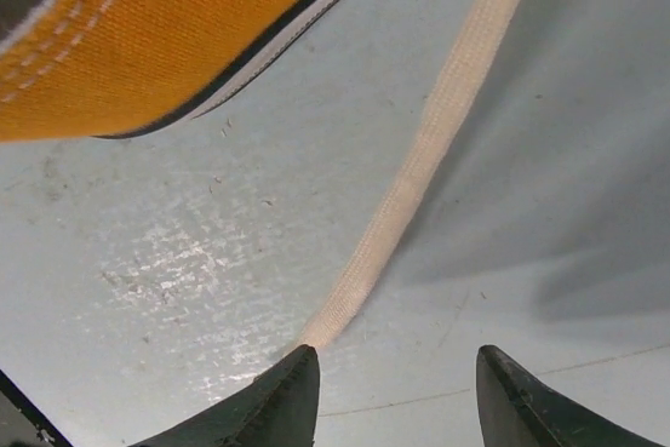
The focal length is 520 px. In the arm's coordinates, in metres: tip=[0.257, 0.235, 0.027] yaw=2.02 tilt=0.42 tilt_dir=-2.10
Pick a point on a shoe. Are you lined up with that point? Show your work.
Shoe: pixel (110, 62)
Where the gripper would land: (410, 315)
Gap right in the picture ≈ -0.042 m
Gap up in the picture ≈ 0.080 m
Picture right, in the arm's axes = (cos(yaw), sin(yaw)) = (cos(2.02), sin(2.02)) = (-0.434, 0.901)
Picture up, in the arm's axes = (-sin(yaw), cos(yaw)) = (-0.901, -0.434)
Move = gap right × picture right + gap up × picture up = -0.042 × (-0.434, 0.901) + 0.080 × (-0.901, -0.434) = (-0.054, -0.073) m
New position = tip + move = (0.257, 0.235) + (-0.054, -0.073) = (0.203, 0.162) m
Length of the move = √((-0.054)² + (-0.073)²) = 0.091 m
Lined up (within 0.02 m)? 0.091 ≥ 0.02, so no
